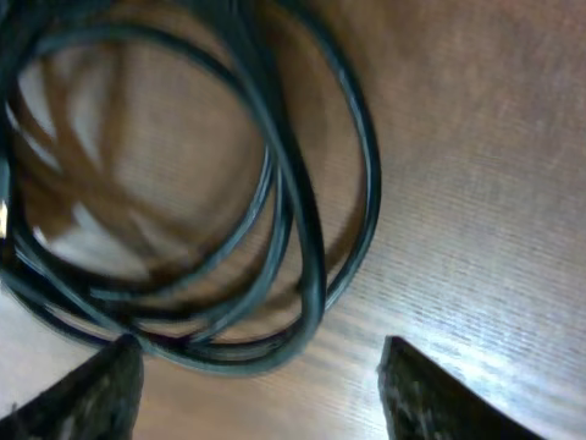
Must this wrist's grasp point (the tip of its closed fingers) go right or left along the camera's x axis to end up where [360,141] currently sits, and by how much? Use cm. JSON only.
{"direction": "right", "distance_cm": 3.0}

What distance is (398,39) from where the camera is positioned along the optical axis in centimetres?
12.2

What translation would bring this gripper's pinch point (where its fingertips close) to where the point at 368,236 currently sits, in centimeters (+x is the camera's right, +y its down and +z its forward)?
(3.4, -2.9, 4.9)

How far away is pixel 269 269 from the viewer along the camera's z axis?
0.151m

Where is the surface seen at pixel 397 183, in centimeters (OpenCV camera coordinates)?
(3.5, -1.2, 13.8)

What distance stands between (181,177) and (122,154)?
2.5 centimetres

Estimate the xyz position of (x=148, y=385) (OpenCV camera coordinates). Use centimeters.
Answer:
(-7.2, 8.2, 19.0)

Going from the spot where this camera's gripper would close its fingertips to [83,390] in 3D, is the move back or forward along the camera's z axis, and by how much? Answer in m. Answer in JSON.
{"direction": "back", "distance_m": 0.030}

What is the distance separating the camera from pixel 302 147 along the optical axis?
0.138m

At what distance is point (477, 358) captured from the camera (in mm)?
159

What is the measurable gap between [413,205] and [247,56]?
0.074 metres

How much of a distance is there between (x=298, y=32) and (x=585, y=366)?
6.21 inches

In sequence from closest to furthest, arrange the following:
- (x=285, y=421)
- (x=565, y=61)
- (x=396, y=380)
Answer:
(x=396, y=380) → (x=565, y=61) → (x=285, y=421)

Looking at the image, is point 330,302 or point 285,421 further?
point 285,421

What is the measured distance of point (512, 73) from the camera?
0.122 metres

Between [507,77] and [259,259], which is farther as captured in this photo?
[259,259]

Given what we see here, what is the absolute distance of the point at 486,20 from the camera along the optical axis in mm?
118

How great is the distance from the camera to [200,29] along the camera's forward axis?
12.7 centimetres

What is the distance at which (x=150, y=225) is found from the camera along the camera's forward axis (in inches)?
6.17

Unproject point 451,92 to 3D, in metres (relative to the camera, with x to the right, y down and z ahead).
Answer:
(0.049, -0.039, 0.126)

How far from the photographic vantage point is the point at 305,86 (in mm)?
130

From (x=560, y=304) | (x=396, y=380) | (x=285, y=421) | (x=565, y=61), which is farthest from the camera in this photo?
(x=285, y=421)

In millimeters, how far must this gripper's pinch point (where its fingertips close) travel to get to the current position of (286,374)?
87

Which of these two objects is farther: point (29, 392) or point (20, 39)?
point (29, 392)

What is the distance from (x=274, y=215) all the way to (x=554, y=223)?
93 mm

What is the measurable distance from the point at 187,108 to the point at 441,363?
138 millimetres

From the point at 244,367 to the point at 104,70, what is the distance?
0.129 metres
